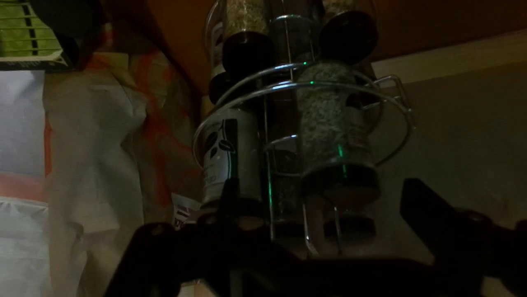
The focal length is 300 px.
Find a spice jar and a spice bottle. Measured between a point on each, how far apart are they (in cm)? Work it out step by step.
Spice jar: at (248, 45), depth ≈ 24.5 cm
Spice bottle: at (348, 37), depth ≈ 24.5 cm
Offset in the image plane ≈ 8.2 cm
Depth offset = 24.5 - 24.5 = 0.0 cm
Total distance = √(offset in the image plane² + depth offset²) = √(8.2² + 0.0²) = 8.2 cm
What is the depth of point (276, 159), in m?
0.242
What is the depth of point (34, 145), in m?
0.323
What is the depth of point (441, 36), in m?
0.369
